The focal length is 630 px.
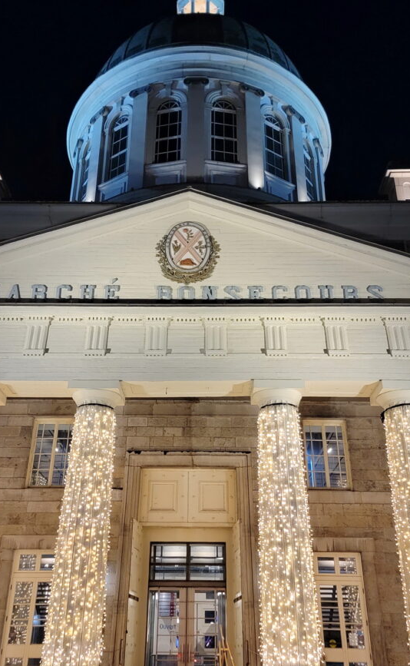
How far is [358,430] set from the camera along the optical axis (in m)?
15.2

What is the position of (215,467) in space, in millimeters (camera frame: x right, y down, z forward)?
(245, 3175, 14825)

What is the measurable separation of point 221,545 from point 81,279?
23.1 ft

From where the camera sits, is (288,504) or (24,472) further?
(24,472)

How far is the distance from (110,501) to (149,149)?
13916mm

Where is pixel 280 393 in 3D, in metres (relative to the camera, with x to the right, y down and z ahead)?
(1.49, 1.20, 12.37)

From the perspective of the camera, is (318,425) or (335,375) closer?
(335,375)

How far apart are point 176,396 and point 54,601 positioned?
514 cm

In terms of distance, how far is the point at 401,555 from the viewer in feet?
38.2

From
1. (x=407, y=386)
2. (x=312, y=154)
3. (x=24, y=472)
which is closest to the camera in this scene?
(x=407, y=386)

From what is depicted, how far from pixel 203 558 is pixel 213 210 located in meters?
8.13

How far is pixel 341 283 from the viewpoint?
13.6 meters

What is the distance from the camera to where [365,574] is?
45.3 ft

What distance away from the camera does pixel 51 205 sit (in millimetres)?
17965

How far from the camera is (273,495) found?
454 inches

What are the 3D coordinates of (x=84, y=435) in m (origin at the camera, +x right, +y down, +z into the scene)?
(-2.31, 1.98, 12.09)

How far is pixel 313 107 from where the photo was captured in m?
25.0

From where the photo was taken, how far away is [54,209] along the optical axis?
18.0 meters

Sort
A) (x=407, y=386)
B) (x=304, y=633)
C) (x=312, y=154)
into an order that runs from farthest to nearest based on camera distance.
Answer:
(x=312, y=154)
(x=407, y=386)
(x=304, y=633)

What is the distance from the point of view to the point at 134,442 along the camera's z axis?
49.0 ft

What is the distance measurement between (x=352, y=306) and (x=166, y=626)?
8299mm

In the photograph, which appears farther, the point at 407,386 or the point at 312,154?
the point at 312,154

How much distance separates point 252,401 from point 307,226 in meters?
4.16
